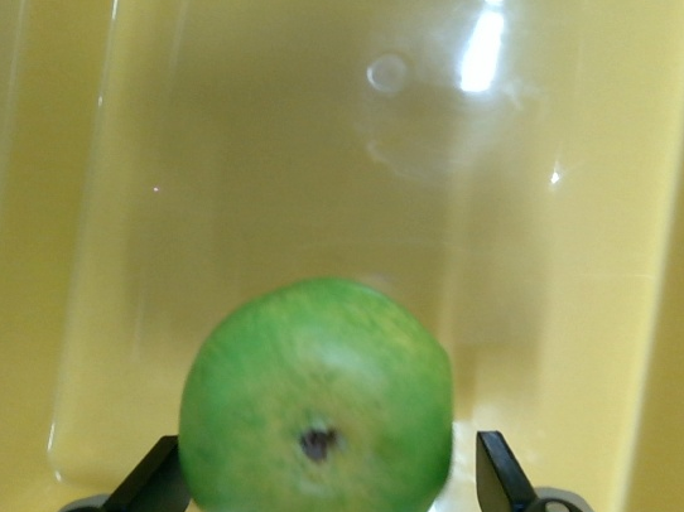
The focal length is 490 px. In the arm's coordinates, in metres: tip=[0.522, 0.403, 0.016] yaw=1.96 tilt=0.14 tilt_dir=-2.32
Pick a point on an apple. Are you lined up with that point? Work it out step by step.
Apple: pixel (333, 484)
Where the gripper would land: (333, 441)
Offset right in the picture ≈ 0.006 m
Offset up in the picture ≈ 0.007 m (measured parallel to the ground, though from here the point appears below the landing spot)
Picture right, in the arm's axes = (cos(yaw), sin(yaw)) = (cos(1.96), sin(1.96)) = (-0.379, 0.925)
Picture up, in the arm's axes = (-sin(yaw), cos(yaw)) = (-0.925, -0.379)
Move = offset right × picture right + offset up × picture up = 0.006 × (-0.379, 0.925) + 0.007 × (-0.925, -0.379) = (-0.009, 0.003) m
Target = tip + move = (0.522, 0.403) + (-0.009, 0.003) = (0.513, 0.406) m
Distance to move = √((-0.009)² + 0.003²) = 0.009 m
Lined up (within 0.02 m)? 0.009 < 0.02, so yes
